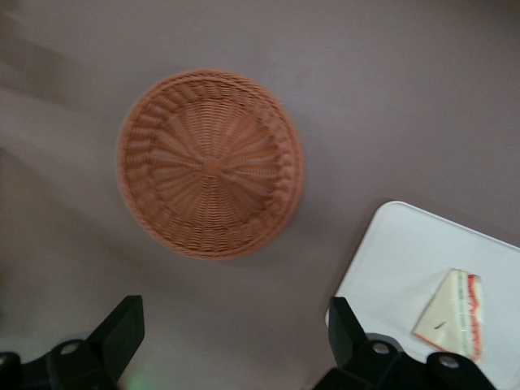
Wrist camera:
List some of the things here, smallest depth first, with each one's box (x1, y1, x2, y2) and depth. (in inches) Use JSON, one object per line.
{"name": "brown wicker basket", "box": [118, 69, 304, 260], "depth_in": 20.5}
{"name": "white tray", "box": [336, 202, 520, 390], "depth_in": 21.2}

